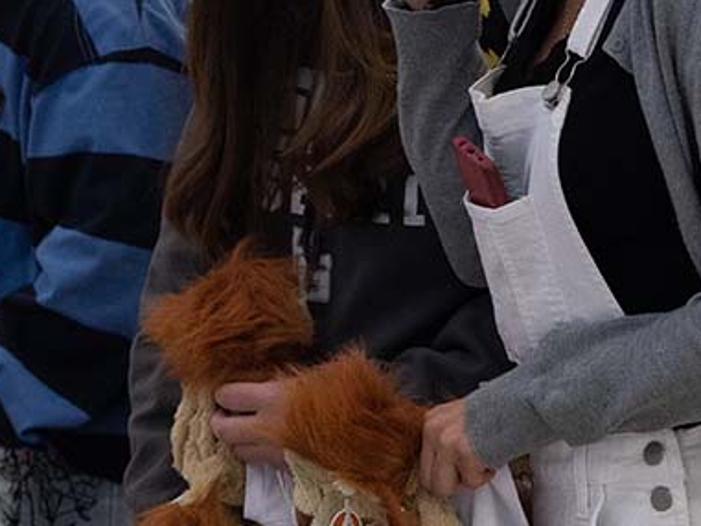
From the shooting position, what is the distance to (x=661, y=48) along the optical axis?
4.47 ft

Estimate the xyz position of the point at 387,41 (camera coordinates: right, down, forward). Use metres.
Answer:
(0.03, -0.17, 1.71)

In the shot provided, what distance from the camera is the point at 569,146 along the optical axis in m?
1.42

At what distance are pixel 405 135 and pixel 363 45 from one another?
0.48 ft

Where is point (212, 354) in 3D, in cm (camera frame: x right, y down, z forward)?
(-10, 7, 163)

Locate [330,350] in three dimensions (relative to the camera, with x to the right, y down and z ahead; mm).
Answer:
(-16, 67, 1683)

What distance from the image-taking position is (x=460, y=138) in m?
1.50

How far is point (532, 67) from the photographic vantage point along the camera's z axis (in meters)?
1.50

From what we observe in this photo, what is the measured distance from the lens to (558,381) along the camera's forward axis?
4.58 feet

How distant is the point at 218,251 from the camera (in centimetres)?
174

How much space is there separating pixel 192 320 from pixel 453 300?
195 millimetres

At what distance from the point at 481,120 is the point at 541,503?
10.3 inches

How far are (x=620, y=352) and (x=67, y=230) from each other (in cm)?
68

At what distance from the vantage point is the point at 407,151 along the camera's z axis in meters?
1.59

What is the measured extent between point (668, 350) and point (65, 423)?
743 millimetres

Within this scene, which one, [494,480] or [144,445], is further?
[144,445]

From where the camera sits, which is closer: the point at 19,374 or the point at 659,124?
the point at 659,124

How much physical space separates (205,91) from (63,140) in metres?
0.22

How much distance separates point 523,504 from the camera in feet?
5.01

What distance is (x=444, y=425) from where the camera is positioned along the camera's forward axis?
147 cm

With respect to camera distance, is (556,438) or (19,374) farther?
(19,374)
